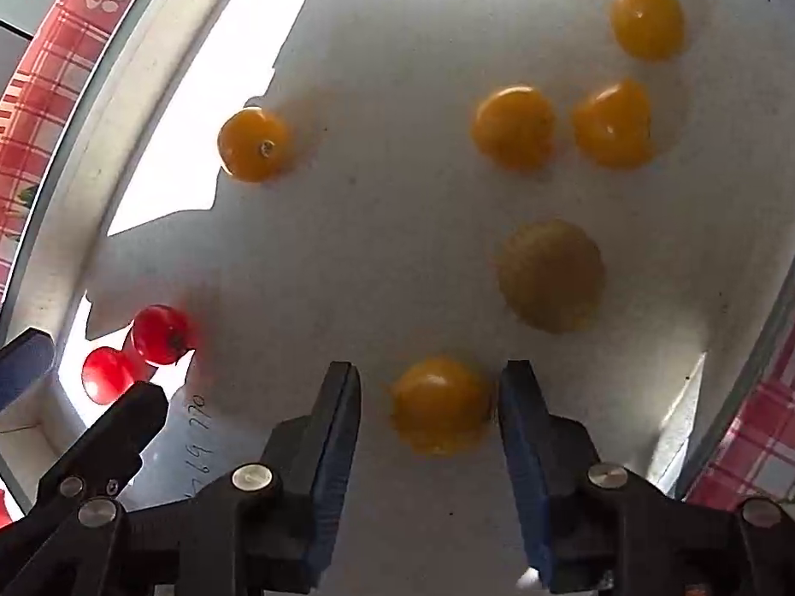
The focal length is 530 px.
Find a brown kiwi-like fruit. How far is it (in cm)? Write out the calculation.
Pixel: (550, 269)
Endpoints: (550, 221), (550, 332)
Size in pixels = 332 - 221 = 111 px
True size ≈ 2.5 cm
Depth = focal length * true size / size in pixels = 530 * 2.5 / 111 = 11.9 cm
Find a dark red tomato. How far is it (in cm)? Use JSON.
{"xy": [161, 332], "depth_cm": 14.5}
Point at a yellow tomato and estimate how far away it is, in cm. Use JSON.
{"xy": [645, 11], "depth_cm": 11.6}
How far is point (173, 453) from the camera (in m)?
0.156
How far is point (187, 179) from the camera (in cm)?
16.8
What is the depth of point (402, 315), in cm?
13.9
